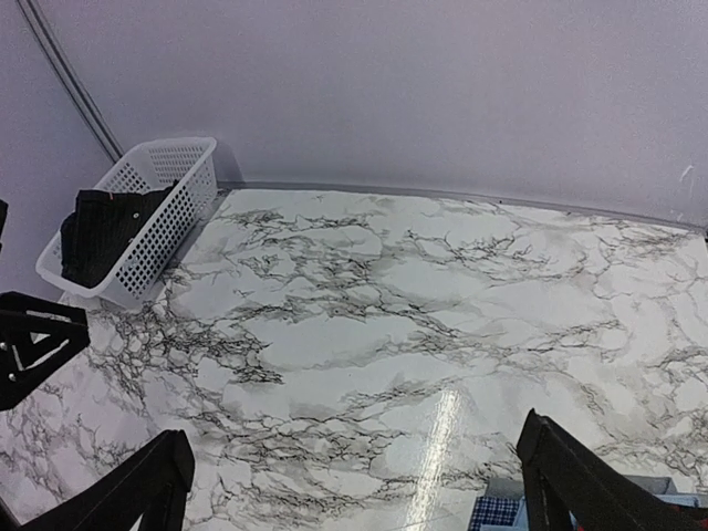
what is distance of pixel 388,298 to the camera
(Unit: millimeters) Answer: Maybe 464 mm.
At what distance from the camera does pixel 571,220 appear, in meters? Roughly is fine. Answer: About 0.47 m from the camera.
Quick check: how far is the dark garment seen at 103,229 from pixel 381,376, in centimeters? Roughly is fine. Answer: Somewhere around 58 cm.
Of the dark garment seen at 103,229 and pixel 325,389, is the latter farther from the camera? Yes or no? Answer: No
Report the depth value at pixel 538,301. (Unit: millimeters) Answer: About 412 mm from the camera.
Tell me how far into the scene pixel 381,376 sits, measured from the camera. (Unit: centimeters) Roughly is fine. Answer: Roughly 40 cm.
